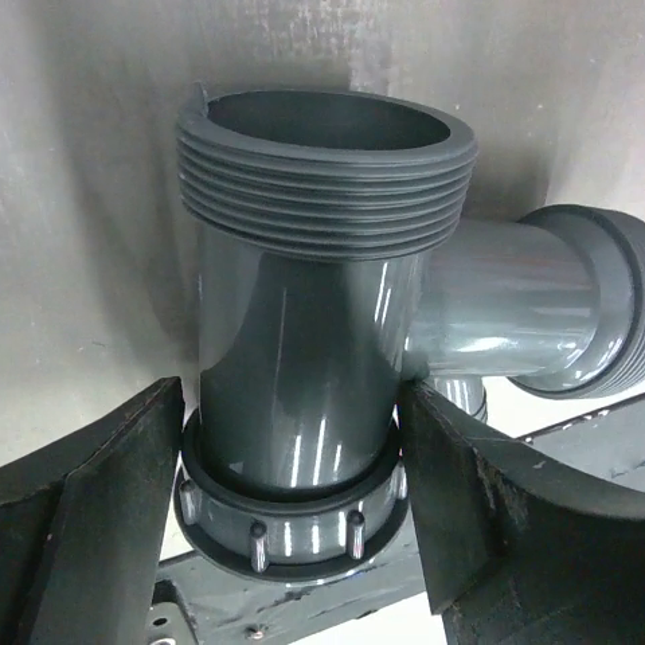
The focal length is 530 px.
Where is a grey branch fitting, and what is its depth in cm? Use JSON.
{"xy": [324, 195], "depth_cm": 8.6}
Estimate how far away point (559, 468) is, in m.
0.084
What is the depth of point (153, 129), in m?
0.119
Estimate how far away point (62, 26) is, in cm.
10.2
